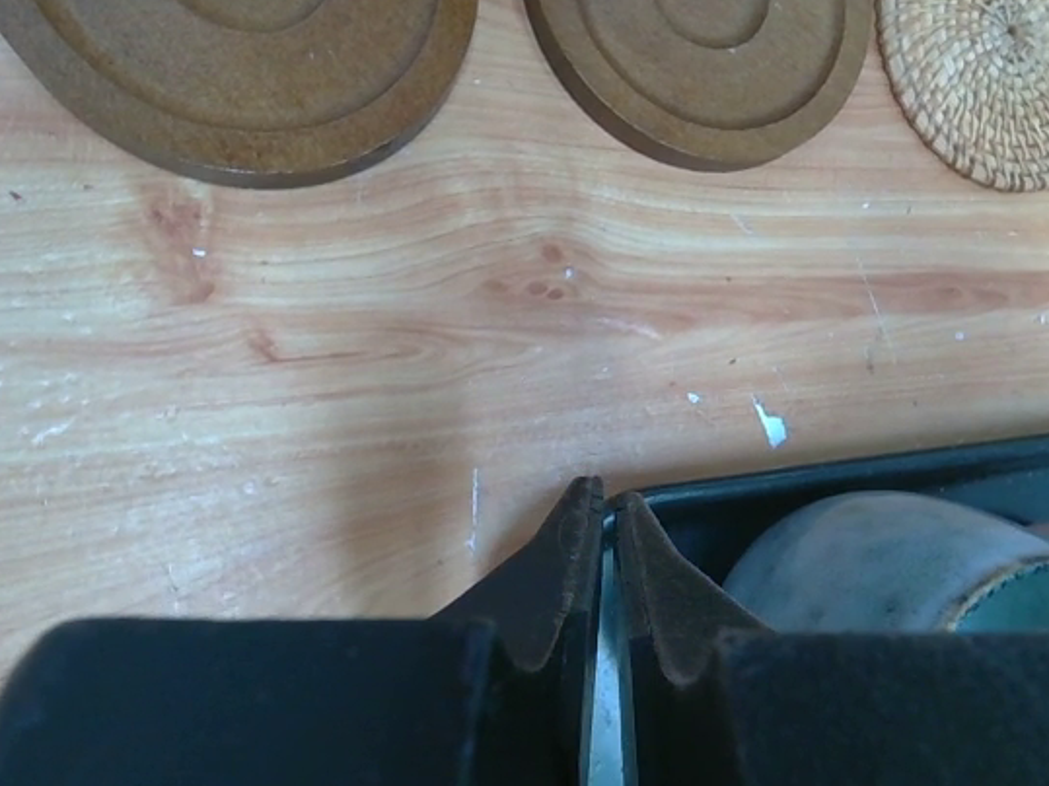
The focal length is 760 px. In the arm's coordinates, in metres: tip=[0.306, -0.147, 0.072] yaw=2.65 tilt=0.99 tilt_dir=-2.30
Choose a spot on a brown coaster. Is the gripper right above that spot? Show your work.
Brown coaster: pixel (244, 61)
Going straight down, the gripper lands at: (532, 493)
Gap right in the picture ≈ -0.076 m
Gap up in the picture ≈ 0.100 m
Picture right, in the arm's axes = (cos(yaw), sin(yaw)) = (cos(2.65), sin(2.65)) = (-0.882, 0.472)
Picture up, in the arm's axes = (-sin(yaw), cos(yaw)) = (-0.472, -0.882)
Move = gap right × picture right + gap up × picture up = -0.076 × (-0.882, 0.472) + 0.100 × (-0.472, -0.882) = (0.020, -0.124) m
New position = tip + move = (0.306, -0.147) + (0.020, -0.124) = (0.326, -0.271) m
Length of the move = √(0.020² + (-0.124)²) = 0.126 m
Lined up (within 0.02 m)? 0.126 ≥ 0.02, so no
